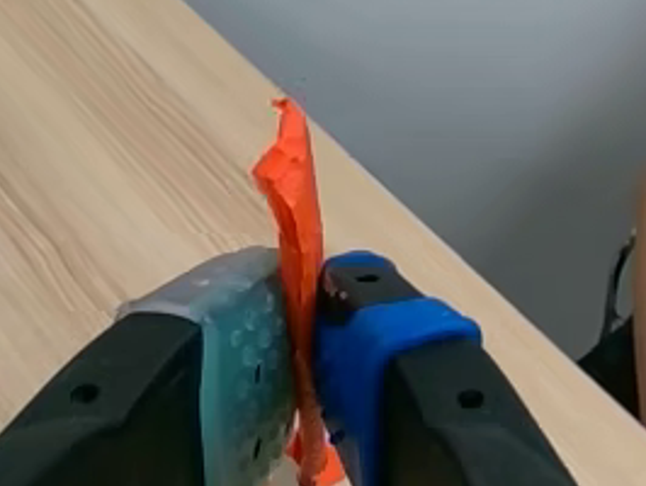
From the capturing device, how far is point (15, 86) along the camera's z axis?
67.4 centimetres

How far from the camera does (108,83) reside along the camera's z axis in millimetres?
694

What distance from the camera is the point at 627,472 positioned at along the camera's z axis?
1.700 ft

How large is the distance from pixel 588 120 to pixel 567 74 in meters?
0.065

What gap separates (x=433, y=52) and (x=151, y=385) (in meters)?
0.927

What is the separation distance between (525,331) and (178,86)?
31.0 cm

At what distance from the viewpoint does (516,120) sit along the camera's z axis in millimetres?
1029

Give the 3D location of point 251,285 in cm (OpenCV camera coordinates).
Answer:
(-0.8, 0.5, 11.4)

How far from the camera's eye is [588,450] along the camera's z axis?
52.5cm

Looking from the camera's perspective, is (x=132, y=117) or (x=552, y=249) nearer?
(x=132, y=117)

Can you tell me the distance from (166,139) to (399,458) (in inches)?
22.79

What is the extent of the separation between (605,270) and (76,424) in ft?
3.775

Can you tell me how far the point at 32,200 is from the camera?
0.598 meters

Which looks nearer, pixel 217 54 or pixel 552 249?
pixel 217 54

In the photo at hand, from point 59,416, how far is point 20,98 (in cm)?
61.7

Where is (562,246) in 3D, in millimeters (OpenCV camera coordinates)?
(292, 5, 1145)

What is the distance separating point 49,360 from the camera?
0.515 metres

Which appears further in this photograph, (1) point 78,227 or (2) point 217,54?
(2) point 217,54

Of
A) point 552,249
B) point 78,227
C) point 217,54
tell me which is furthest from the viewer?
point 552,249

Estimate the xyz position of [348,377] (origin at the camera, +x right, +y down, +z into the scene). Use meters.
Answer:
(0.003, 0.016, 0.110)

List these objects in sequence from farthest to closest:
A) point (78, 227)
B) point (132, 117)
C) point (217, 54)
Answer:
point (217, 54), point (132, 117), point (78, 227)

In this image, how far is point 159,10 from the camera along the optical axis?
0.769 meters

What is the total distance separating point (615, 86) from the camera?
38.88 inches
